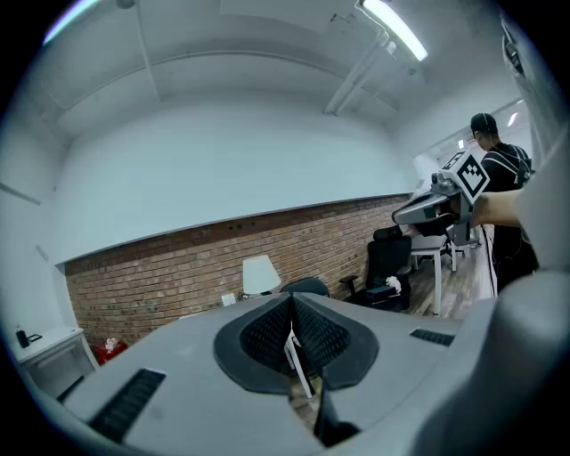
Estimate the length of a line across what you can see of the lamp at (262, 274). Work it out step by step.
Real span ~ 18.3 cm
Endpoints: (243, 274), (277, 274)
Span in the image = 277 - 243 = 34 px
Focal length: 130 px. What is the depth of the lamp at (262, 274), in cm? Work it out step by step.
Distance = focal length * real span / span in the image = 130 * 18.3 / 34 = 70.0 cm
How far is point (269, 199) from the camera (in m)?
1.07
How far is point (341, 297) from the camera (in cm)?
129.2
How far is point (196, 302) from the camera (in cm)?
87.4
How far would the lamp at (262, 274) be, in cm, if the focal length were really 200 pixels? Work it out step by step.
Distance = focal length * real span / span in the image = 200 * 18.3 / 34 = 107.6 cm
